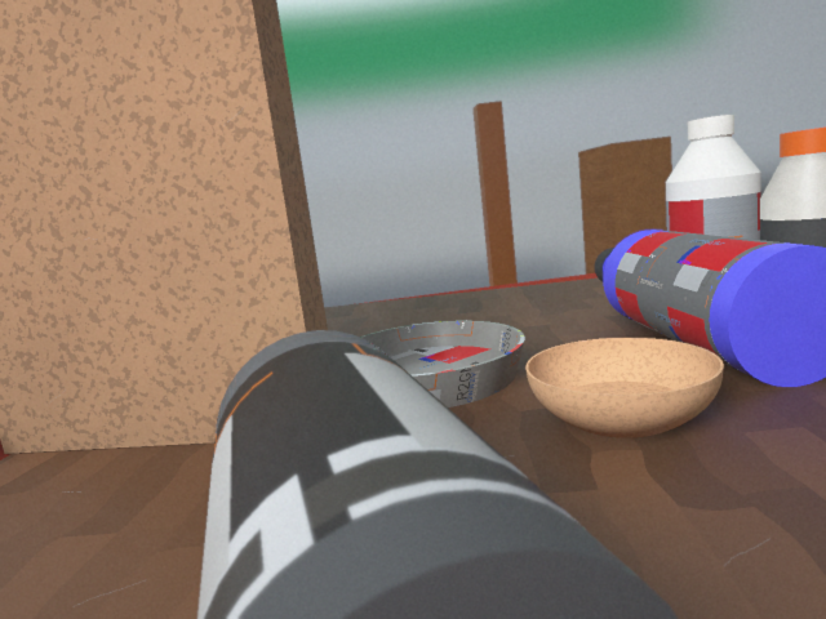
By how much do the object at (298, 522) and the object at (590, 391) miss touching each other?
Roughly 6.1 cm.

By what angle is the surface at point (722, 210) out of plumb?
Roughly 0°.

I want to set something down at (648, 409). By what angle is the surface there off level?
Roughly 75°.

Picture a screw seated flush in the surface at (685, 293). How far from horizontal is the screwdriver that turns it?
Roughly 16°.

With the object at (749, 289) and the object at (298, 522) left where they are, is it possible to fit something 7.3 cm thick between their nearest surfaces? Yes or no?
Yes.

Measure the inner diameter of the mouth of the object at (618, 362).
Roughly 7.8 cm.

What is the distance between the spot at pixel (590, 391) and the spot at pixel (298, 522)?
Roughly 21.7 cm.

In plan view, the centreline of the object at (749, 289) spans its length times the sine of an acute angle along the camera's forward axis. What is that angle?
Roughly 87°.

